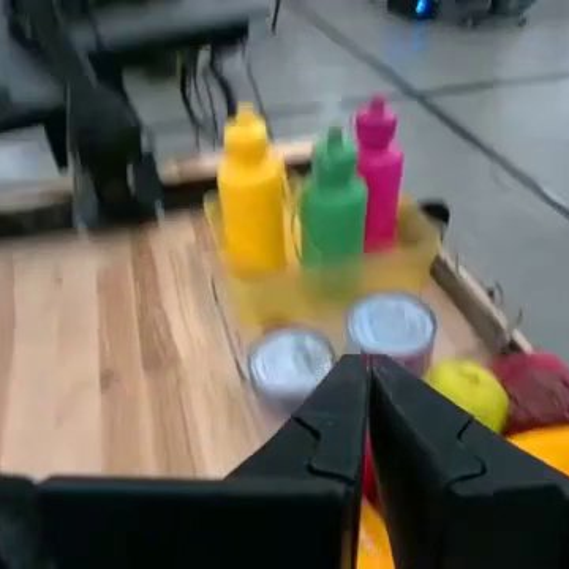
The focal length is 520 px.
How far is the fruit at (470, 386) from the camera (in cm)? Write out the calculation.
Actual size ~ 6.2 cm
Opposite edges: (436, 362), (506, 411)
Apparent size = sqrt((506 - 436)**2 + (411 - 362)**2) = 85 px
Depth = focal length * actual size / apparent size = 520 * 6.2 / 85 = 37.9 cm
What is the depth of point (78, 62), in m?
0.663
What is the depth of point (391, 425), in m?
0.082
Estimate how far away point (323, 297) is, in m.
0.587
